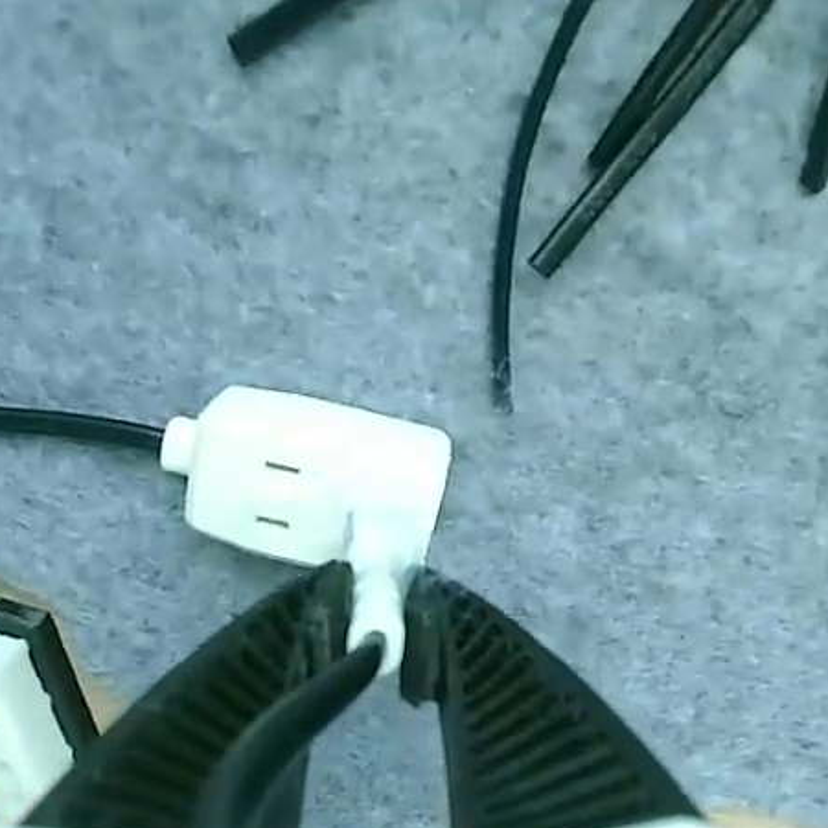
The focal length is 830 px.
Can the hand, opened 7 cm, get around the white socket? Answer: yep
How much length does the white socket have (centimeters)? Answer: 5.8 cm
